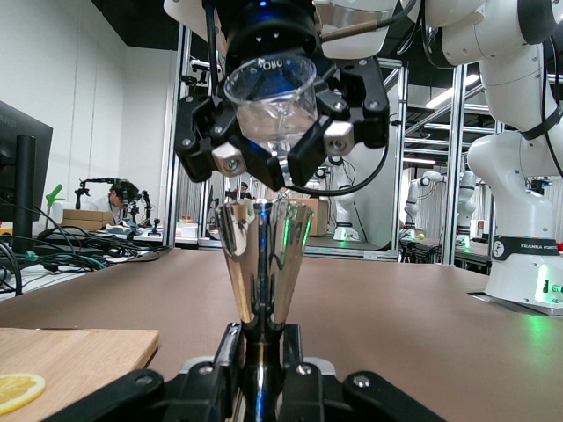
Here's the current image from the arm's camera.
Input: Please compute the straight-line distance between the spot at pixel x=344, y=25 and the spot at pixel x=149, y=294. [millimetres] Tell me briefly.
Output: About 558 mm apart.
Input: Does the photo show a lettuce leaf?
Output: No.
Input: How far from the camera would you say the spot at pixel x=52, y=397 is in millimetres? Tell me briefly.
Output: About 249 mm from the camera.
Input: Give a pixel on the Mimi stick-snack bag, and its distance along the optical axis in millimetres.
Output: I don't see a Mimi stick-snack bag.
